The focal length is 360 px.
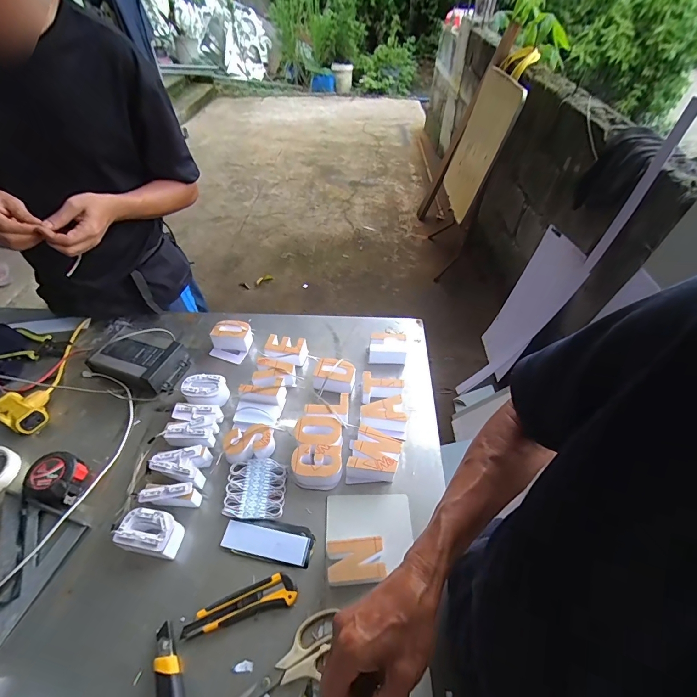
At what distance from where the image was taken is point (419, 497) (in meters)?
0.617

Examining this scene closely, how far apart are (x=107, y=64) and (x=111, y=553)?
33.00 inches

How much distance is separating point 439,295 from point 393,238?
672 millimetres

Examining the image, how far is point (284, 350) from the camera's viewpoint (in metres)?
0.783

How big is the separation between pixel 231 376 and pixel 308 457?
29.0cm

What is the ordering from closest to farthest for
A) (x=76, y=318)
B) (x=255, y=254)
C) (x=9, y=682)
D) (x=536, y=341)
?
(x=9, y=682)
(x=76, y=318)
(x=536, y=341)
(x=255, y=254)

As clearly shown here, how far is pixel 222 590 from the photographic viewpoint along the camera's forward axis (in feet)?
1.723

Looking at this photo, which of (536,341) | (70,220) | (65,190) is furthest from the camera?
(536,341)

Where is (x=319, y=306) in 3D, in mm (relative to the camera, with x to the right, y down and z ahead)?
(-172, -254, 2134)

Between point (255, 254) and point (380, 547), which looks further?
point (255, 254)

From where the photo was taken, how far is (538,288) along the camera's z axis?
4.979ft

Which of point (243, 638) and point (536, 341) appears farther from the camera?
point (536, 341)

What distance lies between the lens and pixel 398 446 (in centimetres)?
63.3

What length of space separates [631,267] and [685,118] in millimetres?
398

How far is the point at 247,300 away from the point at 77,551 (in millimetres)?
1728

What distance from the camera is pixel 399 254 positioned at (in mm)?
2429

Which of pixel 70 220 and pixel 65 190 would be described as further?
pixel 65 190

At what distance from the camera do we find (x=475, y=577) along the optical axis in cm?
39.6

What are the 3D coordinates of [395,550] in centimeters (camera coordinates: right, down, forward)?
(7.4, 31.8, 56.0)

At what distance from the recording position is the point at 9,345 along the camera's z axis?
2.695ft

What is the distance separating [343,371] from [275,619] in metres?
0.421

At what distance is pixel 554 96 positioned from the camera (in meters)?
1.613

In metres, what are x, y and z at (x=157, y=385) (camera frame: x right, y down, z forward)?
(-0.399, 0.076, 0.745)
